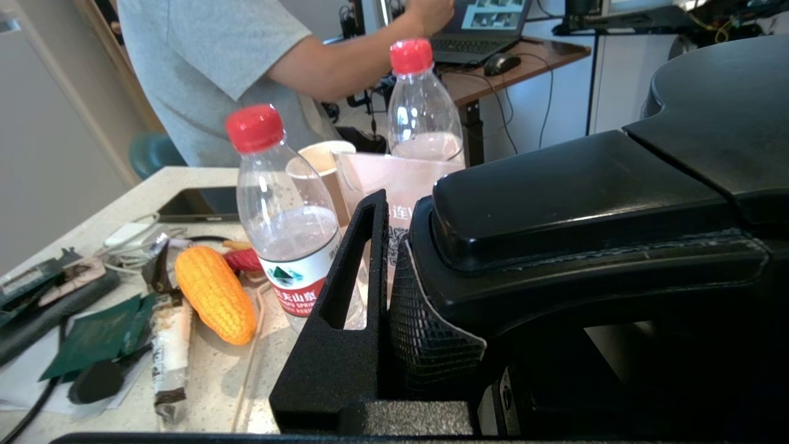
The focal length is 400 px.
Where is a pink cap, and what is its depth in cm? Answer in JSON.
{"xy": [409, 53], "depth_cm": 30.2}
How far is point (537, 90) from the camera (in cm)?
152.0
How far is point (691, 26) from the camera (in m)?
1.002
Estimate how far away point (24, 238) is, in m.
1.398
